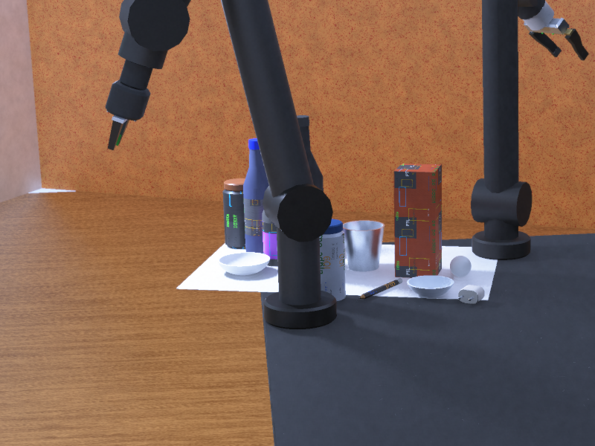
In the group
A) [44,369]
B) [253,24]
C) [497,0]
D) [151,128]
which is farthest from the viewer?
[151,128]

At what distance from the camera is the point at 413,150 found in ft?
19.584

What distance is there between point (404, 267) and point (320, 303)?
30.1 cm

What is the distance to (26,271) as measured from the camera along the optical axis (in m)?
5.270

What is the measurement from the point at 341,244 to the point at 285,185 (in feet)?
0.661

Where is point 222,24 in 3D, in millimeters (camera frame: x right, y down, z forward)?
(-381, -1011, 6245)

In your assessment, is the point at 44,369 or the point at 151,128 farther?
the point at 151,128

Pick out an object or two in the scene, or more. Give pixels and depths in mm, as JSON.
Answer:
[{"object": "box", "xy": [417, 220], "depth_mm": 2254}, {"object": "plug", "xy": [471, 294], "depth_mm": 2115}]

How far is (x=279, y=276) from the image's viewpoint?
2.042 meters

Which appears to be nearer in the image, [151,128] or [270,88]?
[270,88]

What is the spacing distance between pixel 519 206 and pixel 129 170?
4.533 m

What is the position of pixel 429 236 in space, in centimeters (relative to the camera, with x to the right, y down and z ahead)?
(24.3, 2.4, 225.5)

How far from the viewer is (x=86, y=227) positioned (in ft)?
19.721

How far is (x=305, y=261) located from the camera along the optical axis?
6.609 ft

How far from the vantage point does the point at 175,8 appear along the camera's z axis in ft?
6.006

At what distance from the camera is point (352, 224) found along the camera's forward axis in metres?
2.377

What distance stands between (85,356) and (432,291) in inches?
90.58

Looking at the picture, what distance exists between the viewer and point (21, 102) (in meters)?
6.739
